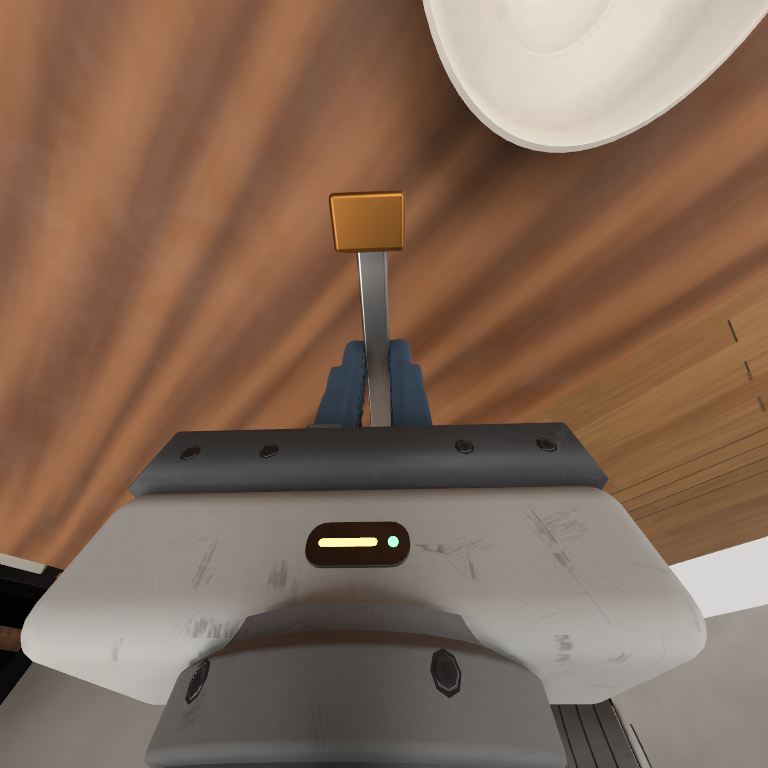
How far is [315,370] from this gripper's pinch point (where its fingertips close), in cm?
9.8

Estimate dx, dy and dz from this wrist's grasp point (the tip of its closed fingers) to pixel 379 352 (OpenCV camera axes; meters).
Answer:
(0.001, 0.000, -0.013)

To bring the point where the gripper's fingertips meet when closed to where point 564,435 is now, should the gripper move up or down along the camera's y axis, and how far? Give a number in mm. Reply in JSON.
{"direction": "down", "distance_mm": 30}

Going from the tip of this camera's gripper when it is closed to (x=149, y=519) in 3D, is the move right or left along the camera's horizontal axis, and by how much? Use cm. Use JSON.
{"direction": "left", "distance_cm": 4.4}

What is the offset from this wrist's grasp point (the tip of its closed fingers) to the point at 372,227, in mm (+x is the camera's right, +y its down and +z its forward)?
(-1, -42, -58)

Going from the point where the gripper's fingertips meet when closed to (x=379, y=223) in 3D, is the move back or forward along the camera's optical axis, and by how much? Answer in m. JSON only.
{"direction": "back", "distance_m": 0.059}

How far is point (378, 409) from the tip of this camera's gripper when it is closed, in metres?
0.034

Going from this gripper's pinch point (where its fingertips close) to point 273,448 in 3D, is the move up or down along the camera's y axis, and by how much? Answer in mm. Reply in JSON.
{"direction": "down", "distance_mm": 34}

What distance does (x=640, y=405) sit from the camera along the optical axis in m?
1.266

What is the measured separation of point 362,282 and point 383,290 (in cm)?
1.0

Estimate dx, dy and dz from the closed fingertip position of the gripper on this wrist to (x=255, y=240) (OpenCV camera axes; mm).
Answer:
(-82, -79, 22)

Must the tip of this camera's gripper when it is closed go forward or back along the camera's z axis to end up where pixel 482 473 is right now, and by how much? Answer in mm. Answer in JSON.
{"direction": "back", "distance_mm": 99}

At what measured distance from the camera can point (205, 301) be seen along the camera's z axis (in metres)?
0.209

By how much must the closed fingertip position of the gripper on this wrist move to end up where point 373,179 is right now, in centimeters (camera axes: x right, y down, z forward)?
(-0.3, -10.6, 0.4)

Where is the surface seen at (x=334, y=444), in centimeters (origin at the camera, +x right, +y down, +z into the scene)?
(-1.3, 1.6, 7.3)

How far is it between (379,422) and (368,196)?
0.121 m

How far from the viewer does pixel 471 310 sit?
21.2 centimetres

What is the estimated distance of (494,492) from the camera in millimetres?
60

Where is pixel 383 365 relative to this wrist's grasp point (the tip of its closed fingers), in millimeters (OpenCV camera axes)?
(3, 7, -9)
